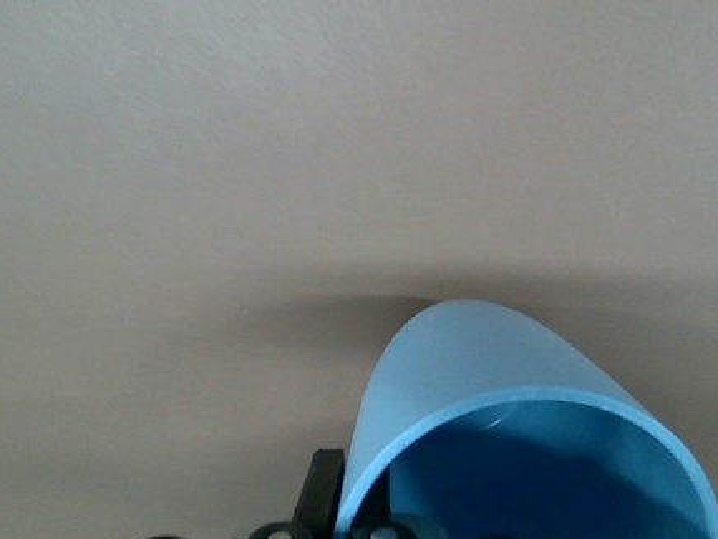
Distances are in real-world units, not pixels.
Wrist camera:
The direct distance between pixel (509,521) and pixel (433,294) works out to 0.079 m.
Of pixel (509,521) and pixel (433,294), the camera is farther from pixel (433,294).
From where the picture was taken, pixel (476,506) is about 0.205 m away.
Seen from the camera, pixel (531,468) lies at a depth of 0.209 m.
From the lens, pixel (496,441) is about 0.228 m away.
As the crow flies, pixel (496,441) to pixel (62,440) is 0.160 m.
Looking at pixel (62,440) and pixel (425,536), the camera sits closer to pixel (425,536).
Measured in 3D, the distance from pixel (425,536) to pixel (531,468) is 0.094 m.
